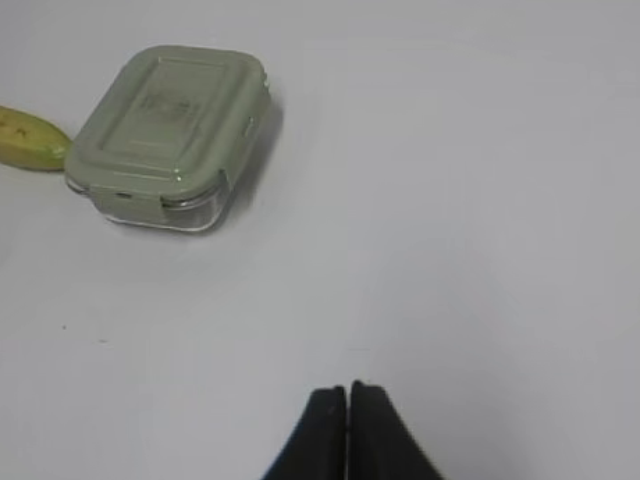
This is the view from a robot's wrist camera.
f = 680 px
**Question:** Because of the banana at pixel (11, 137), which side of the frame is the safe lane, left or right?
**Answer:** Right

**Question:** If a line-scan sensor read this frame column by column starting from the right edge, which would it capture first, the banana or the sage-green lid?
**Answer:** The sage-green lid

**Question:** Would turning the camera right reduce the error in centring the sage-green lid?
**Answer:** No

